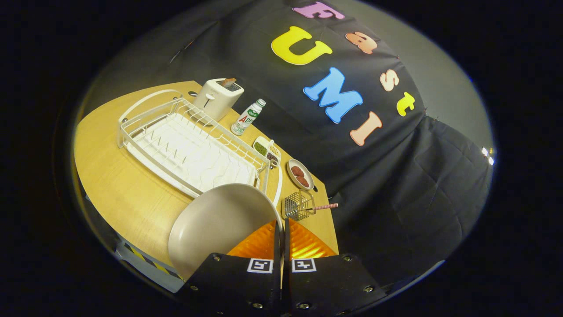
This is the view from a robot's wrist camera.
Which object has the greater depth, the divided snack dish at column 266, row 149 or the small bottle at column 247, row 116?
divided snack dish
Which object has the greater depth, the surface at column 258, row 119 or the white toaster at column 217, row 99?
surface at column 258, row 119
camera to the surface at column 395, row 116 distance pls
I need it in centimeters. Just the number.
88.1
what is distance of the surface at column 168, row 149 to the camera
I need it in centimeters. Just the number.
28.9
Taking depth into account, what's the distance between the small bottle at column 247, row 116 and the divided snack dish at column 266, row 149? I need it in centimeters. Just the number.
20.3
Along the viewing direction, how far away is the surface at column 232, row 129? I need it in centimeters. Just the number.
55.0
